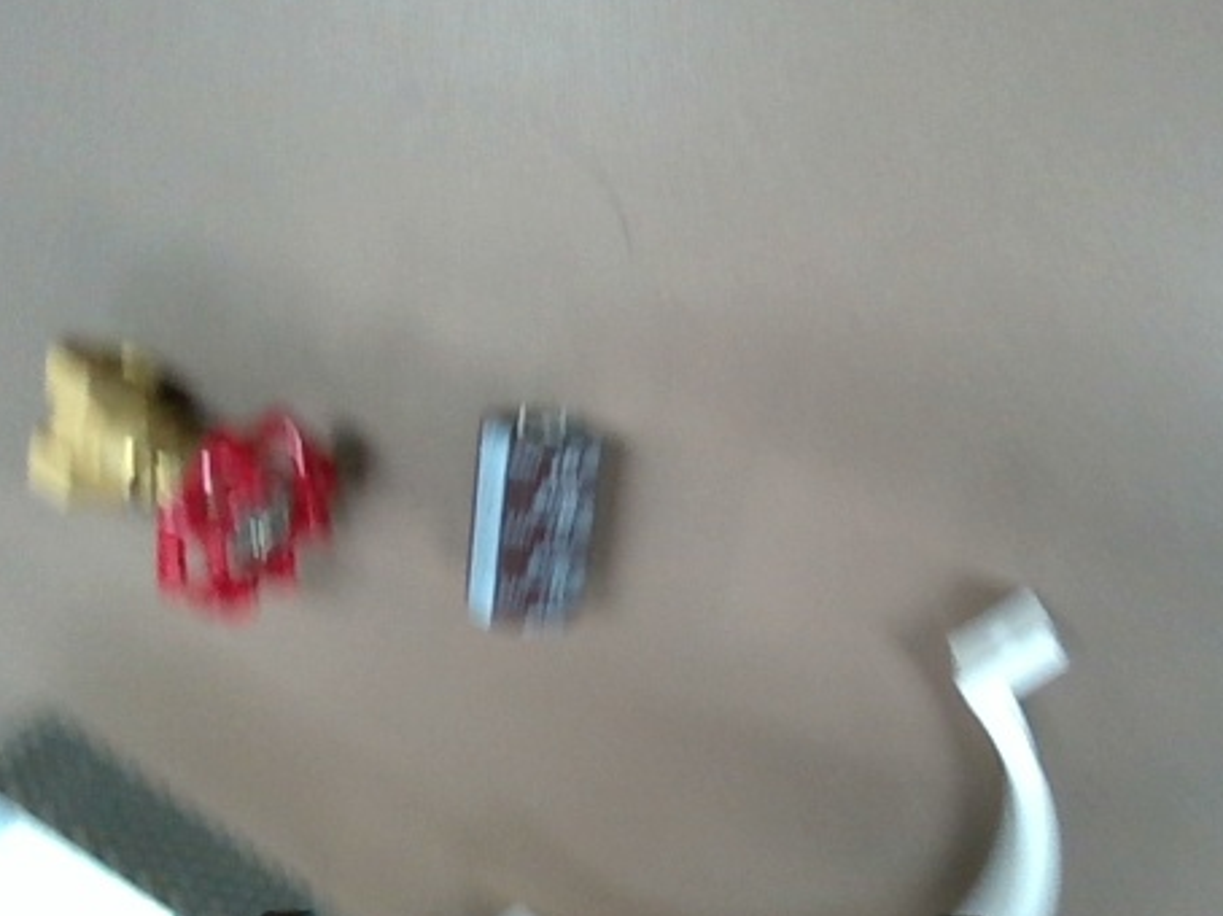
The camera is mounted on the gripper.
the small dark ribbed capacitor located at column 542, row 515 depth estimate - 26 cm
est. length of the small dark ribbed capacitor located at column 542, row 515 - 6 cm
